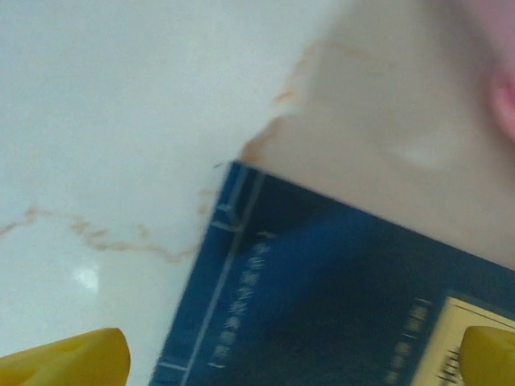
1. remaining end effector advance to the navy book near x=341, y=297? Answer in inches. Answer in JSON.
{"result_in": 1.1}
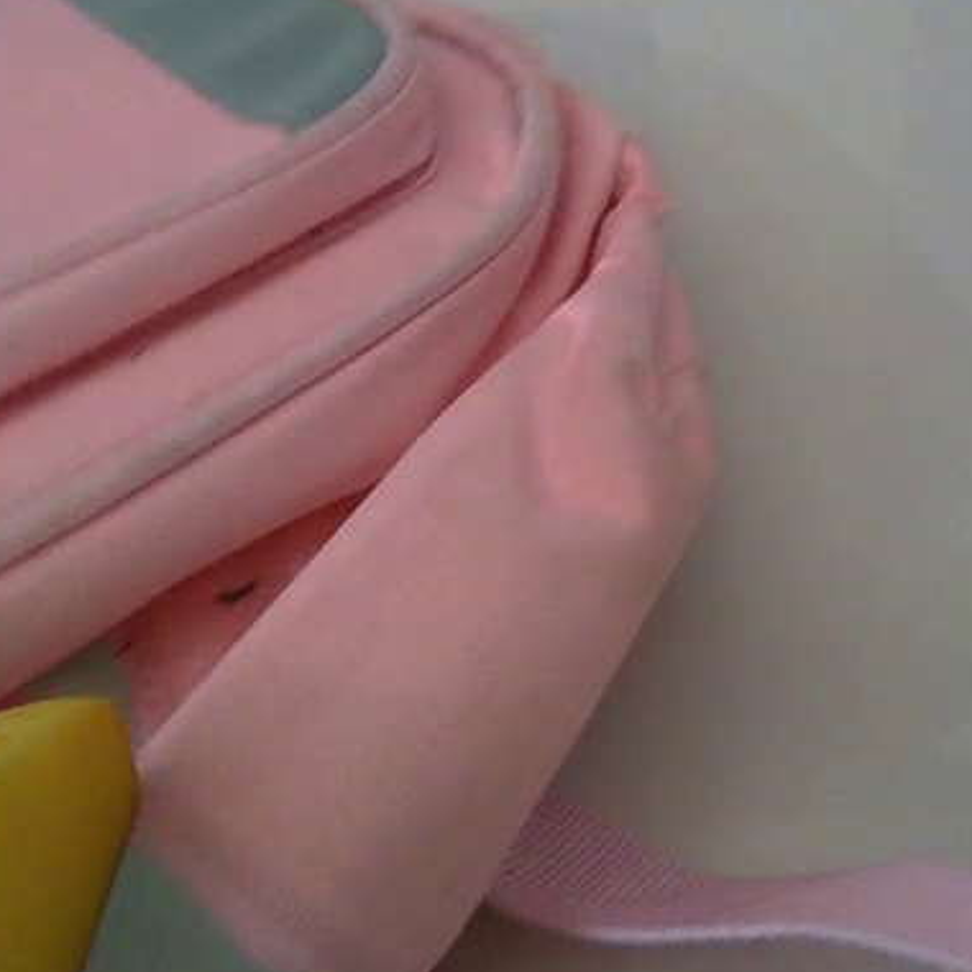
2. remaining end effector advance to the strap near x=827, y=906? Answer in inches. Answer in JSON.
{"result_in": 0.6}
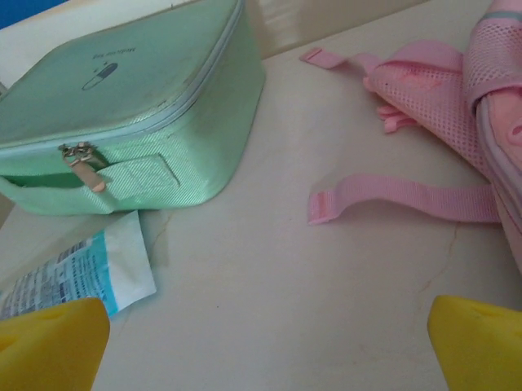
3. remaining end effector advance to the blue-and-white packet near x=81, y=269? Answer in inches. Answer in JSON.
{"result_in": 4.5}
